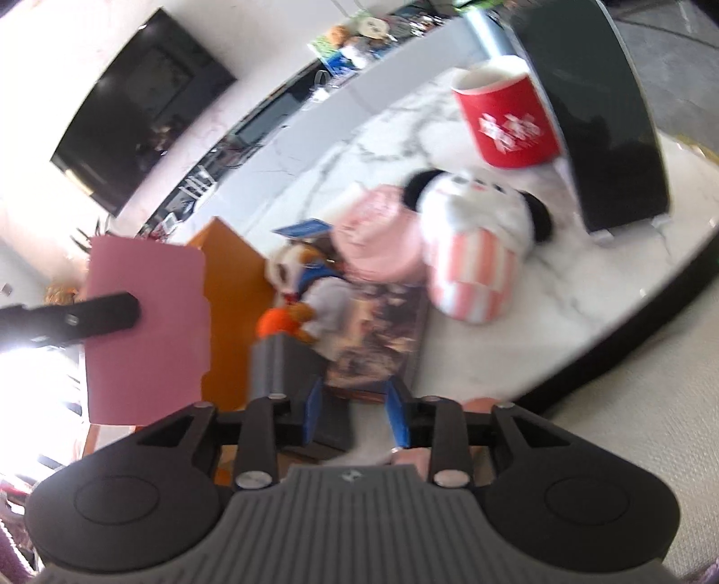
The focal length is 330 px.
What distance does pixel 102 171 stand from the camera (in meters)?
1.584

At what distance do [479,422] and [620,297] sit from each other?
0.555 feet

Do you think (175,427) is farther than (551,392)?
No

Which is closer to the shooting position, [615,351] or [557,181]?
[615,351]

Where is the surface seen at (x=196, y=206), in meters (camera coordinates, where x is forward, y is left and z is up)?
(1.833, 0.949, 0.583)

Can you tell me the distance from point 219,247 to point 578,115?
36.7 centimetres

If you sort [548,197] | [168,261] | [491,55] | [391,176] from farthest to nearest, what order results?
[491,55] → [391,176] → [548,197] → [168,261]

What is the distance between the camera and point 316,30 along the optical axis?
143.1 cm

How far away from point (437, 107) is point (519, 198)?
358mm

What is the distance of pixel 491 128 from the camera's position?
0.833 feet

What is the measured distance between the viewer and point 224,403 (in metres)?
0.289

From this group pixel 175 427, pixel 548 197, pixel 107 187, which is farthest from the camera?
pixel 107 187

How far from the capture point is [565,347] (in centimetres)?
18.2

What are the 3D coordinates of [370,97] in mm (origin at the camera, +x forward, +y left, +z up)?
(1556, -89, 1091)

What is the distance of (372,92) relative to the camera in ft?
5.051

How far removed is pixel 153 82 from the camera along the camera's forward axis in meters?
1.344

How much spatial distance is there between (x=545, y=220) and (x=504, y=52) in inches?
66.84

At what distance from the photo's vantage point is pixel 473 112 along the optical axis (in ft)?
0.839

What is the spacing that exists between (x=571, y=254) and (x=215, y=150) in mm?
2106

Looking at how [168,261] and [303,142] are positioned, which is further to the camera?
[303,142]

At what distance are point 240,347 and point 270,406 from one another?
265 millimetres

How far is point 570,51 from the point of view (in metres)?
0.127

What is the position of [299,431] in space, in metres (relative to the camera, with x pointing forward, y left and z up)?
(0.092, 0.016, -0.037)
